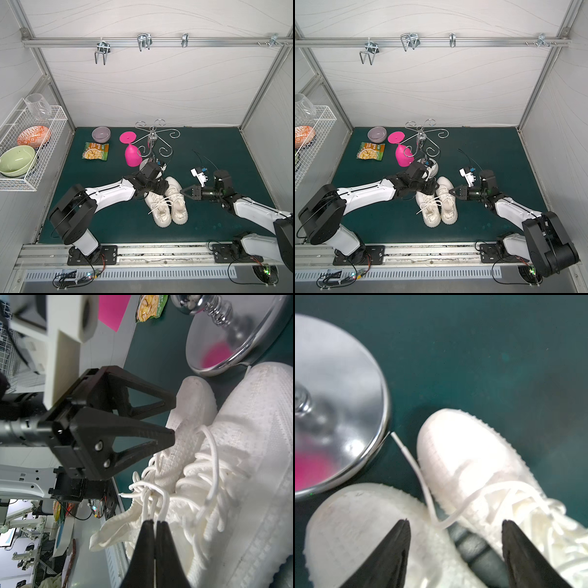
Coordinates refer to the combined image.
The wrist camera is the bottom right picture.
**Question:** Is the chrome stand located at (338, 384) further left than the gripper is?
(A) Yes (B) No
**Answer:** A

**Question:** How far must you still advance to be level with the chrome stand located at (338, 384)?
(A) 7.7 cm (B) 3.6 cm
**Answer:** A

